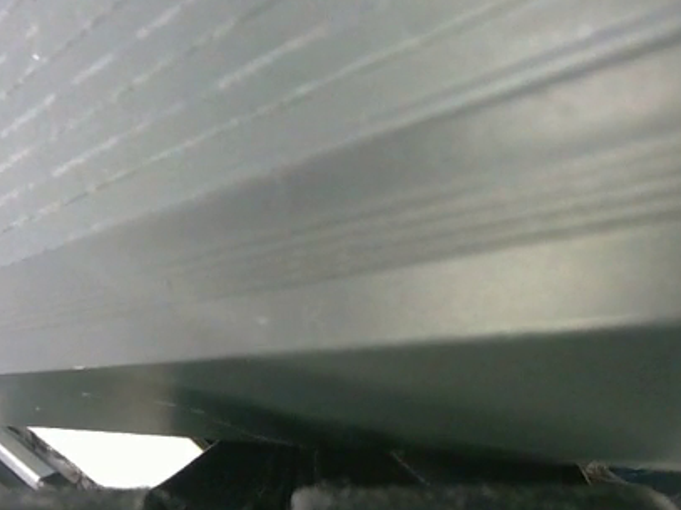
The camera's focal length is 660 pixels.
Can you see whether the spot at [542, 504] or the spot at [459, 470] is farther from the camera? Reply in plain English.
Comparing the spot at [542, 504] with the spot at [459, 470], the object at greater depth is the spot at [459, 470].
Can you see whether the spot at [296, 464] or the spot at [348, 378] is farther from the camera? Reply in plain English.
Comparing the spot at [296, 464] with the spot at [348, 378], the object at greater depth is the spot at [296, 464].
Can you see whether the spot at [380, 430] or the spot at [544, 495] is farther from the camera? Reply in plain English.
Comparing the spot at [380, 430] with the spot at [544, 495], the object at greater depth is the spot at [380, 430].
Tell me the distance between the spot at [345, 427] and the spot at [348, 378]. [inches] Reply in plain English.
The vector from the spot at [345, 427] to the spot at [348, 378] has a length of 0.6 inches.
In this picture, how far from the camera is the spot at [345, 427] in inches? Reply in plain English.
From the viewpoint of this photo, the spot at [345, 427] is 3.0 inches away.
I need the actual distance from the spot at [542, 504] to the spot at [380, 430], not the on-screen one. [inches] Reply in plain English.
The straight-line distance between the spot at [542, 504] and the spot at [380, 430] is 1.7 inches.
